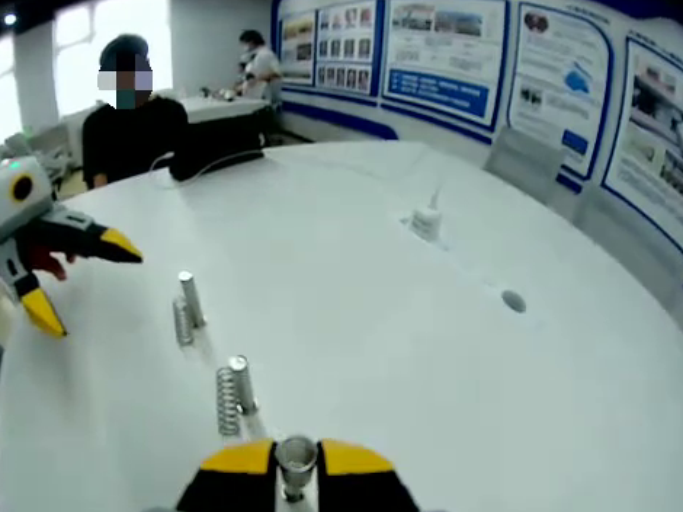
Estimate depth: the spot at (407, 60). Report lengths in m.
Looks like 2.22 m.

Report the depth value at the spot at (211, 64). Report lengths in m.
It's about 3.52 m away.

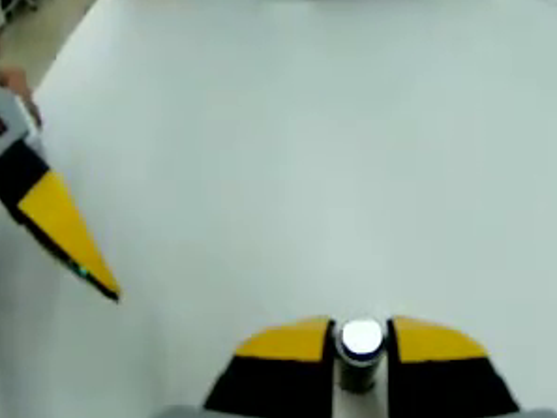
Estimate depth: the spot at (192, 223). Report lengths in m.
Looks like 0.22 m.

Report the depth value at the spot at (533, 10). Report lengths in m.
It's about 0.36 m away.

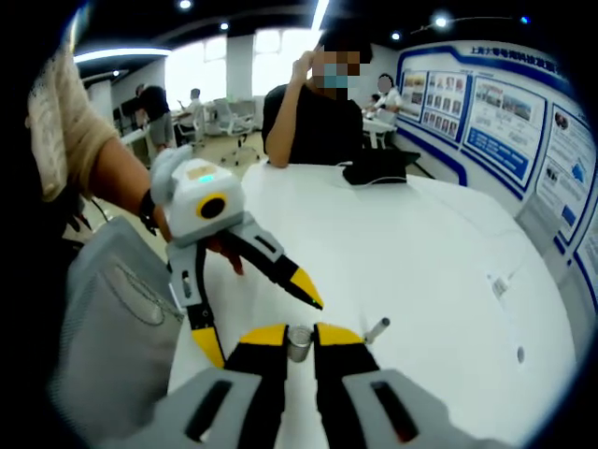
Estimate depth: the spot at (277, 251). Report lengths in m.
Looks like 0.20 m.

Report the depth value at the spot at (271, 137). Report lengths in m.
It's about 0.54 m away.

